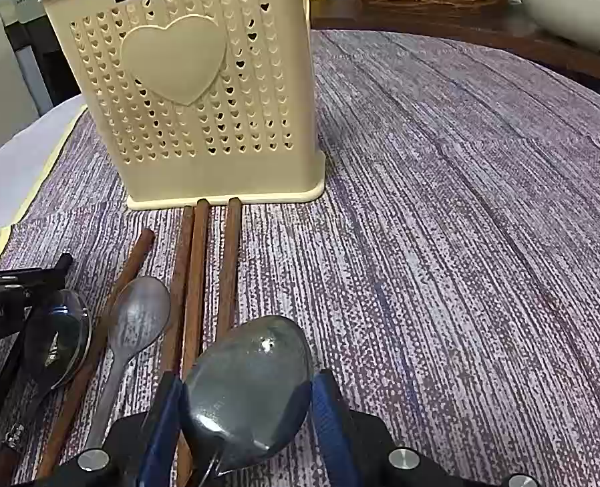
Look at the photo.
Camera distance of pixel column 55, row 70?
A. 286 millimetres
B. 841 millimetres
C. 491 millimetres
B.

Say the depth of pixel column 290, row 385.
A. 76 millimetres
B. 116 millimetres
B.

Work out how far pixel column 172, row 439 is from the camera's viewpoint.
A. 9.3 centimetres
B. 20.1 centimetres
A.

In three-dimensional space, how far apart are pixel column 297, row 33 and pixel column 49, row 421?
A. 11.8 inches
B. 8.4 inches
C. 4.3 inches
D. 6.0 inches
B.

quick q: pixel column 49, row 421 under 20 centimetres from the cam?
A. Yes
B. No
A.

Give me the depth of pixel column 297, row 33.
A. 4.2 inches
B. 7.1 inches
B.

